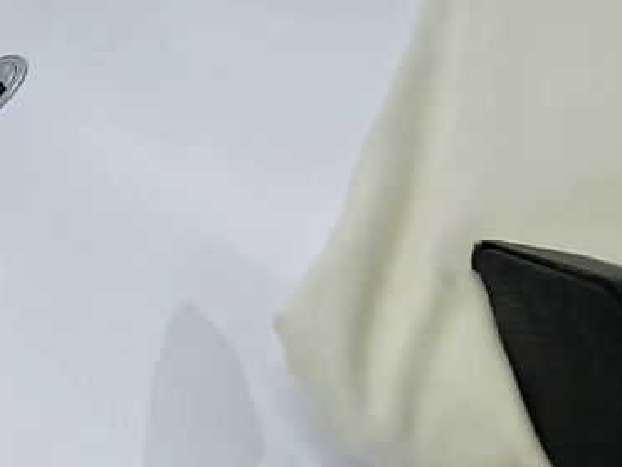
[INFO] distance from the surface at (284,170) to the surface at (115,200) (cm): 7
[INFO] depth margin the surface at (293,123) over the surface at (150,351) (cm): 4
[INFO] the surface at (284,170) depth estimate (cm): 17
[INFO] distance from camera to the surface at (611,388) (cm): 7
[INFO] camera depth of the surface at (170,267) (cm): 16
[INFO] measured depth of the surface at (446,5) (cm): 19
